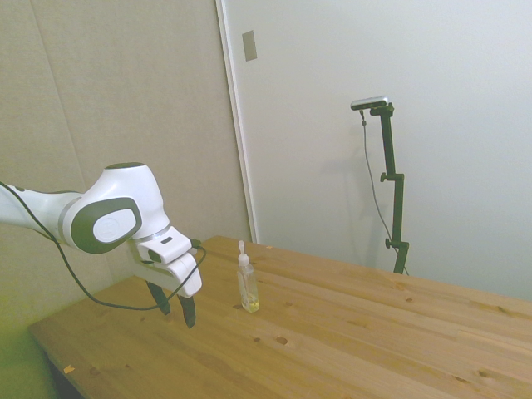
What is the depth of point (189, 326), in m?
0.67
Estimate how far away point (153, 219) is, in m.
0.60
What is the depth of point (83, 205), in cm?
51.2
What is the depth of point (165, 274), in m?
0.63
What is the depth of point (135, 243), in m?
0.60
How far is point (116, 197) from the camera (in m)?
0.54
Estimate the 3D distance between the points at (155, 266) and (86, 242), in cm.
16.6
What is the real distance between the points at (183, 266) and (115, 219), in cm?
14.3
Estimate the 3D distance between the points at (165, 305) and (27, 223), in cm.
32.0
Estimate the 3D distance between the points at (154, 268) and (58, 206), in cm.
20.4
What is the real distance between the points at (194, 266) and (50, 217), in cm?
25.5
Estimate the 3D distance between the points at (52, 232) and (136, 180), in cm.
16.3
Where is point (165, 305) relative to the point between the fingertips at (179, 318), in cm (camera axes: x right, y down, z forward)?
-3.4, -2.3, 1.8
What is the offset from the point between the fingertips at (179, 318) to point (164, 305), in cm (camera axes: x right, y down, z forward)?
-3.7, -2.4, 1.5
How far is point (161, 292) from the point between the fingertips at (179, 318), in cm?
6.9
